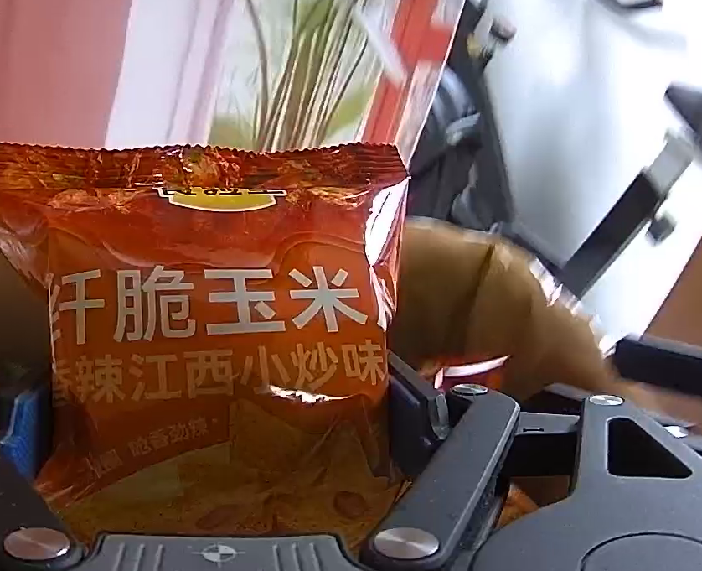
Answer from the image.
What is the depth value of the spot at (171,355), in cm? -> About 10.9 centimetres from the camera.
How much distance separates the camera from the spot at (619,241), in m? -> Approximately 1.026 metres.
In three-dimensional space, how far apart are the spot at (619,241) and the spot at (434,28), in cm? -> Straight line: 60.0 centimetres.
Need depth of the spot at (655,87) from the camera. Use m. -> Looks like 1.172 metres.
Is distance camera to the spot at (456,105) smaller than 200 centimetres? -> Yes.
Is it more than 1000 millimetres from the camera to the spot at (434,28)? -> No.
